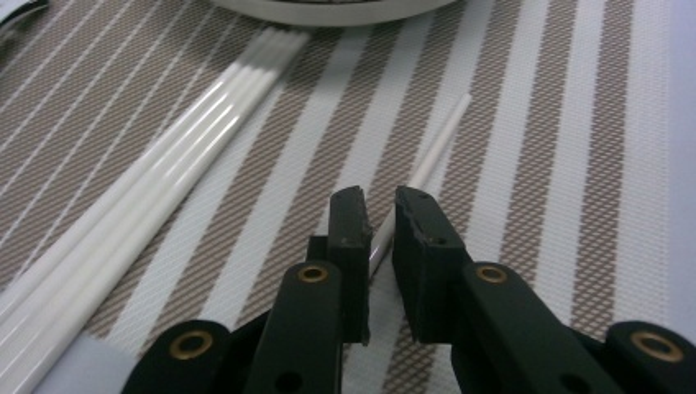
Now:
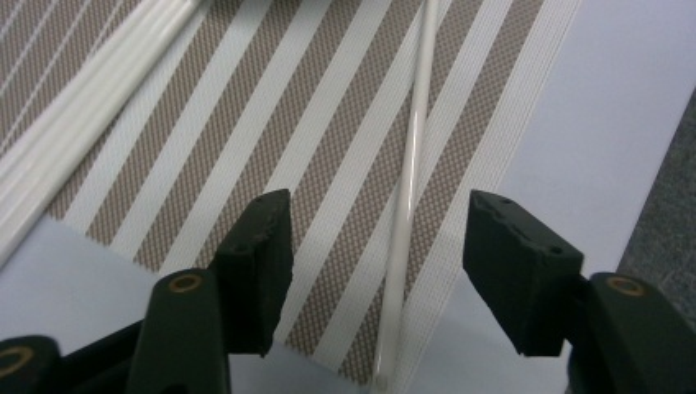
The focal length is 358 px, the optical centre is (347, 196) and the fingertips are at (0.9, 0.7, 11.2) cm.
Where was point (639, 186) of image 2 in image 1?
out of view
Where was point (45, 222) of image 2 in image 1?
[82, 342]
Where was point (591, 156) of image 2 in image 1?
out of view
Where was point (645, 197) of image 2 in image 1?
out of view
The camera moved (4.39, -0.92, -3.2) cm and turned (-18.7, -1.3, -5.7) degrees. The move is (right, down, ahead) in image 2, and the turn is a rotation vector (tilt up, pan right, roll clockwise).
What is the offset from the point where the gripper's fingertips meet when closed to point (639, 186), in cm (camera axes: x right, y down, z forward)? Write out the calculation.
Match in image 1: out of view, so can't triangulate
Depth ≈ 14.0 cm
Right of the camera ≈ 11.6 cm
Down from the camera ≈ -0.4 cm
From the fingertips = (right, down, depth) − fingertips = (11.6, -0.4, 14.0) − (0.9, 0.7, 11.2) = (10.7, -1.1, 2.8) cm
Between the fingers? no
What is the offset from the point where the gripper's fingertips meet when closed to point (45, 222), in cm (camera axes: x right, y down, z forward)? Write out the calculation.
Match in image 1: (82, 342)
Lens distortion: small
Without the rotation = (82, 342) rotated by (18.7, 1.3, 5.7) degrees = (103, 193)
Disparity in x = 103 − 45 = 58 px
Pixels from centre = 103 − 347 = -244 px
Depth = (focal length × move right − pixels from centre × move ahead) ÷ disparity = (358 × 4.39 − (-244) × (-3.2)) ÷ 58 = (1571.62 − 780.8) ÷ 58 = 790.82 ÷ 58 = 13.6 cm
Right of the camera = (x − centre x) × depth ÷ focal length = (45 − 347) × 13.6 ÷ 358 = -11.5 cm
Down from the camera = (y − centre y) × depth ÷ focal length = (222 − 196) × 13.6 ÷ 358 = 1.0 cm
From the fingertips = (right, down, depth) − fingertips = (-11.5, 1.0, 13.6) − (0.9, 0.7, 11.2) = (-12.4, 0.3, 2.4) cm
Between the fingers? no
